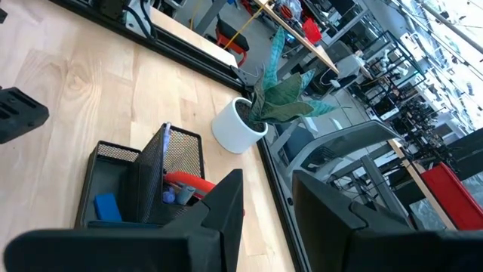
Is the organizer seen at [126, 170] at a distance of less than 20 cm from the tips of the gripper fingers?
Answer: No.
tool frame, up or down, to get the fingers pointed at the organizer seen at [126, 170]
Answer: down
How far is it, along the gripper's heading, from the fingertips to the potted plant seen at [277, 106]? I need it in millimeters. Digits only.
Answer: 303
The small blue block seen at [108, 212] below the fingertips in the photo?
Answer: Yes.
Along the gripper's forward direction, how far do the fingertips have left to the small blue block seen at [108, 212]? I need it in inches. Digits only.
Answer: 5.2
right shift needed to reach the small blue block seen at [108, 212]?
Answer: No.
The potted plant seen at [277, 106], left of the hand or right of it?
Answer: right
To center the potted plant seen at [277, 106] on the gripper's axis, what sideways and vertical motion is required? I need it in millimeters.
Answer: right: 48 and down: 40
